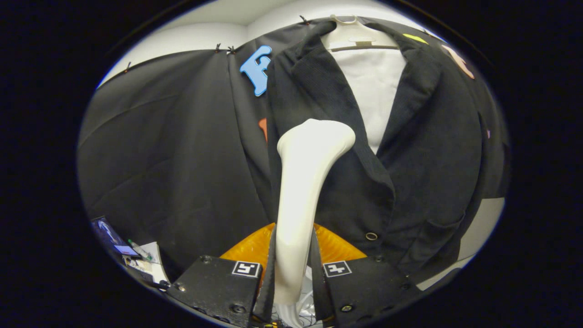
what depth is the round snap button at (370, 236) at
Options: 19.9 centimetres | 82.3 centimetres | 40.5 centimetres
19.9 centimetres
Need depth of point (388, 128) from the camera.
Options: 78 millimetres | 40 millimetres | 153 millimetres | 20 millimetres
153 millimetres
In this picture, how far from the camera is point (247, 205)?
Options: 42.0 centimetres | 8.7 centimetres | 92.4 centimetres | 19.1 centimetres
92.4 centimetres
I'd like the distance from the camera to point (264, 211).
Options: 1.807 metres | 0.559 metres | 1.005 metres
1.005 metres
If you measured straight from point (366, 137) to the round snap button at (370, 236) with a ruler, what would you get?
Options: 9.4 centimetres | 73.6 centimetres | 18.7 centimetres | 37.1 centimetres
18.7 centimetres
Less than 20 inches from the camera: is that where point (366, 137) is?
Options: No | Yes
Yes
